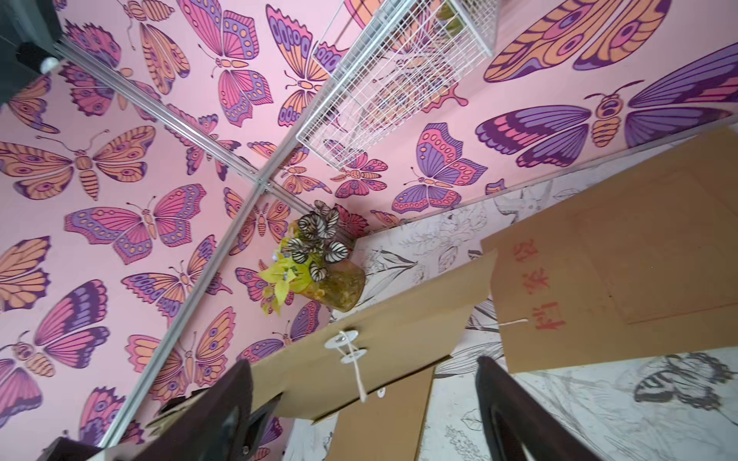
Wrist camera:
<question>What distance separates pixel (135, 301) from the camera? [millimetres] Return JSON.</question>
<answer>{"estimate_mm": 651}</answer>
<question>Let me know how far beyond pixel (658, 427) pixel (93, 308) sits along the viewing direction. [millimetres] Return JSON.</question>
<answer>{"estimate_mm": 340}</answer>
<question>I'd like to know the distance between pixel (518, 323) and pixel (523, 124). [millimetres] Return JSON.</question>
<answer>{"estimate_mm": 315}</answer>
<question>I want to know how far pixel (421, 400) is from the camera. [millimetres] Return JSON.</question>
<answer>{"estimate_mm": 473}</answer>
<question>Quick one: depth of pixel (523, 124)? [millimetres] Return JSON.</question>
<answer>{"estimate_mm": 455}</answer>
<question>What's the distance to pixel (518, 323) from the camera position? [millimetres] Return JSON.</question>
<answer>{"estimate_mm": 411}</answer>
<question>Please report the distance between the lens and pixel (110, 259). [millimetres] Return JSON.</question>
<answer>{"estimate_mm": 639}</answer>
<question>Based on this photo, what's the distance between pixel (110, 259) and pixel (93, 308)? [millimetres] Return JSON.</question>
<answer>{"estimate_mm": 108}</answer>
